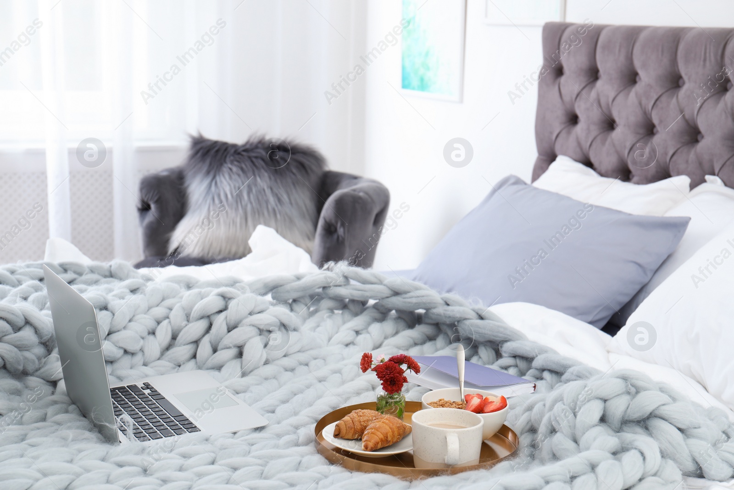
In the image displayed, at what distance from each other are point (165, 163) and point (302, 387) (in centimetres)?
266

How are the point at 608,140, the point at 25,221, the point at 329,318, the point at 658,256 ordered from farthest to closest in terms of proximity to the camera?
the point at 25,221
the point at 608,140
the point at 658,256
the point at 329,318

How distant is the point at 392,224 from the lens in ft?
11.3

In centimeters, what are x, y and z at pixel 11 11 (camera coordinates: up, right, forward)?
(106, -161, 304)

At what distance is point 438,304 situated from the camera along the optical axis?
1.26 metres

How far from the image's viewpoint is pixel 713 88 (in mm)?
1665

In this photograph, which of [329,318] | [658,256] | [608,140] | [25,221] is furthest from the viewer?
[25,221]

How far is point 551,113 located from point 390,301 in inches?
46.9

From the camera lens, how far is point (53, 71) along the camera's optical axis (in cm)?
307

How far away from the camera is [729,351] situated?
1.17m

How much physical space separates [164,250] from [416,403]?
82.5 inches

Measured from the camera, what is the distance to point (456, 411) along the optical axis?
0.84m

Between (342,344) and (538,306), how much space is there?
53cm

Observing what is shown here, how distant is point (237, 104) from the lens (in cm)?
354

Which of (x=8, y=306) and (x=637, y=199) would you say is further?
(x=637, y=199)

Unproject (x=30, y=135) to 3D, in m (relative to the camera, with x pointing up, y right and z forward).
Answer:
(0.52, -1.59, 3.17)

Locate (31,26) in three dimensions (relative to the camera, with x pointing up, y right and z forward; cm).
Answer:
(99, -153, 306)

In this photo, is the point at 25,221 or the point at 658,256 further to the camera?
the point at 25,221

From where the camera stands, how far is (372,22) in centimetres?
356

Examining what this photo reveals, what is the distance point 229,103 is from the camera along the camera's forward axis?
352cm

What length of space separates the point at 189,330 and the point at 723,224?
1170 mm

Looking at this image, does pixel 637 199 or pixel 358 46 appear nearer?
pixel 637 199

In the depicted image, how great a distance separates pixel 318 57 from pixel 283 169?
1.05m
